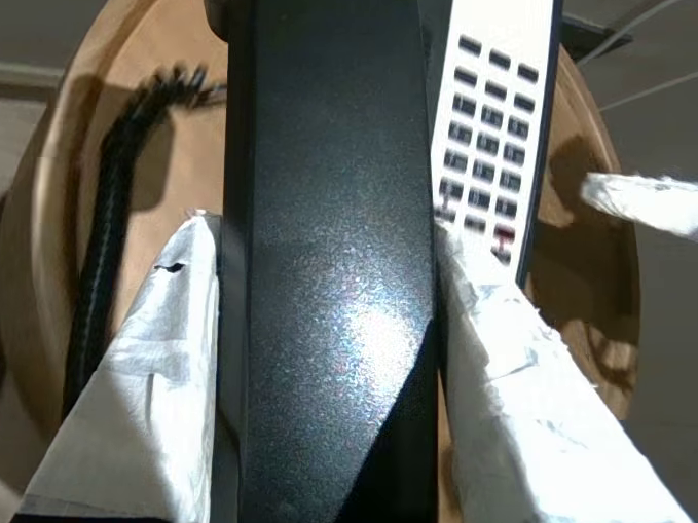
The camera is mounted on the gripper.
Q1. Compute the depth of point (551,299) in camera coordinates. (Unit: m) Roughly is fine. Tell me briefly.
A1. Its depth is about 0.47 meters.

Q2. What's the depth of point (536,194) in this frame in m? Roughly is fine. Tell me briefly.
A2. Depth: 0.38 meters.

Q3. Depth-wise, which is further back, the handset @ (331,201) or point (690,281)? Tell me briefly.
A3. I think point (690,281).

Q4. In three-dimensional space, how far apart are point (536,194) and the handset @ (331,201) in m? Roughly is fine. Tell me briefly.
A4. I get 0.30 meters.

